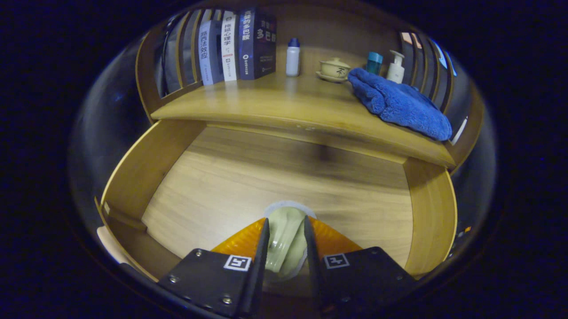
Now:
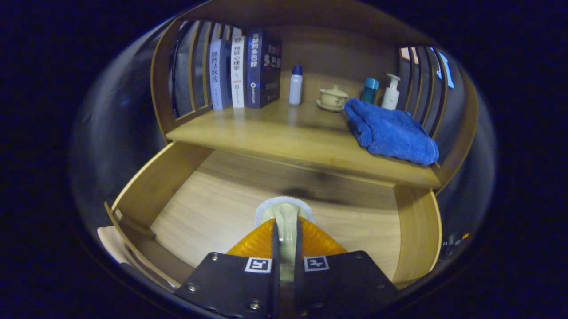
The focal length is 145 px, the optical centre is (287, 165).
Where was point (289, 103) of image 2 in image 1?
[286, 74]
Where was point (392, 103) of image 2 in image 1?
[398, 77]
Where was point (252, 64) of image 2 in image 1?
[244, 38]
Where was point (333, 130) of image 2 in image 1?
[337, 99]
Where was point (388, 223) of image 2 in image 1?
[399, 206]
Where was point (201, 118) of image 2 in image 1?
[189, 94]
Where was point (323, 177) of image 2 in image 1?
[327, 151]
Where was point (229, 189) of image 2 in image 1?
[221, 167]
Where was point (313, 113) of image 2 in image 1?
[313, 83]
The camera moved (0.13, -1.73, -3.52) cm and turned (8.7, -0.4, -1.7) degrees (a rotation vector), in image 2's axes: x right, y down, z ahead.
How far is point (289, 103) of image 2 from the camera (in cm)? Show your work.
In image 1: (286, 74)
Lens distortion: too large to triangulate
Depth ≈ 37.7 cm
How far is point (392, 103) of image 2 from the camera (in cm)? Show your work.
In image 1: (398, 77)
Lens distortion: too large to triangulate
Depth ≈ 29.0 cm
